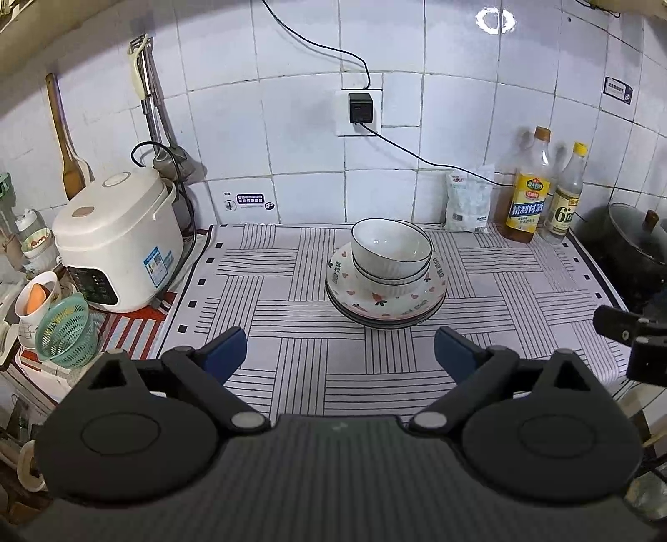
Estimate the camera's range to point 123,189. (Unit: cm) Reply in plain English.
The estimated depth of point 123,189 from the camera is 43 centimeters.

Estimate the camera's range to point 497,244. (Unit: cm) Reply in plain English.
The estimated depth of point 497,244 from the camera is 61 centimeters.

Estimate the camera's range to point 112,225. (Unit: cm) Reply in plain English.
The estimated depth of point 112,225 from the camera is 38 centimeters.

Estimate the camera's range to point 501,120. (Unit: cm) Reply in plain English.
The estimated depth of point 501,120 from the camera is 51 centimeters.

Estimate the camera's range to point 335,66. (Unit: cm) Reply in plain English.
The estimated depth of point 335,66 from the camera is 47 centimeters.

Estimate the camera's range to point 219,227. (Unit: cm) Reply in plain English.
The estimated depth of point 219,227 from the camera is 65 centimeters.

